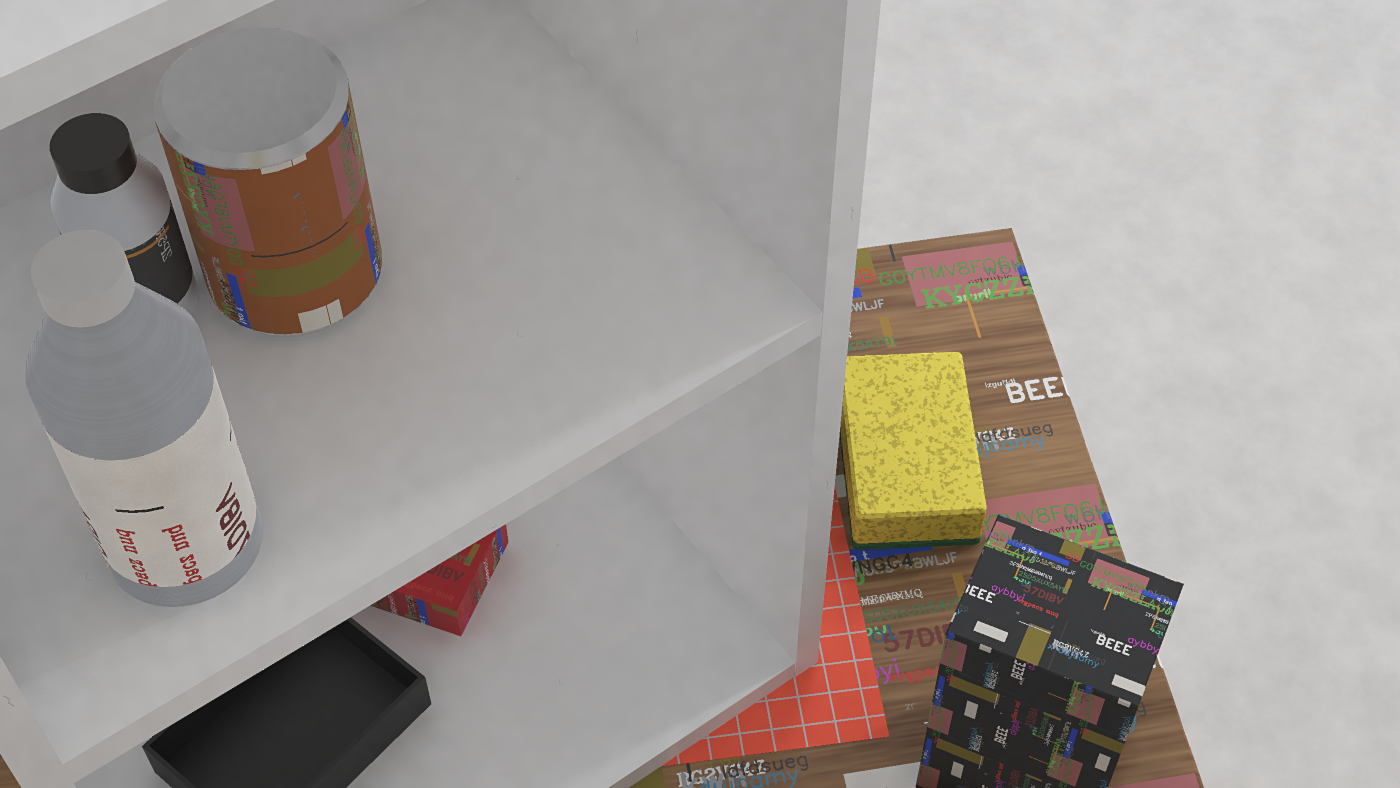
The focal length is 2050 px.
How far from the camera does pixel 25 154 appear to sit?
0.877m

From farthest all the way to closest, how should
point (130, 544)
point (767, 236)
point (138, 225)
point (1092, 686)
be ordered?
point (1092, 686) > point (767, 236) > point (138, 225) > point (130, 544)

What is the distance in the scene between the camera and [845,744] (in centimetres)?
109.3

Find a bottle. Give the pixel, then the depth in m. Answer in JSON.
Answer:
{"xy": [121, 203], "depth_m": 0.787}

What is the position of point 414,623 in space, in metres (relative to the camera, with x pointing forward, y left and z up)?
(1.118, 0.156, -0.125)

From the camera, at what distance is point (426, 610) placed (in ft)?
3.616

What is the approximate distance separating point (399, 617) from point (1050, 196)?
1.547m

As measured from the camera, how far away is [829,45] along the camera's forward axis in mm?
739

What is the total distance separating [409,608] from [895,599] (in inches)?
10.58

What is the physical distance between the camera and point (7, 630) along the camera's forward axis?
0.767 m

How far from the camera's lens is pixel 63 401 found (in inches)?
26.64

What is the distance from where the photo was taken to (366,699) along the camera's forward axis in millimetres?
1087

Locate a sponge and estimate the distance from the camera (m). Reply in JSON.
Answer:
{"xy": [910, 452], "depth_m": 1.159}

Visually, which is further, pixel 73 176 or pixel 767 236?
pixel 767 236

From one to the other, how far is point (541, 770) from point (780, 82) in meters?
0.438

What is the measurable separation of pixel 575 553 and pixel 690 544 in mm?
64

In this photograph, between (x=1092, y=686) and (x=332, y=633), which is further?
(x=332, y=633)

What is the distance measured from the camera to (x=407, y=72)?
3.074 ft

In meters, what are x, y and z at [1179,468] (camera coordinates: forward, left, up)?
(2.269, -0.531, -0.082)
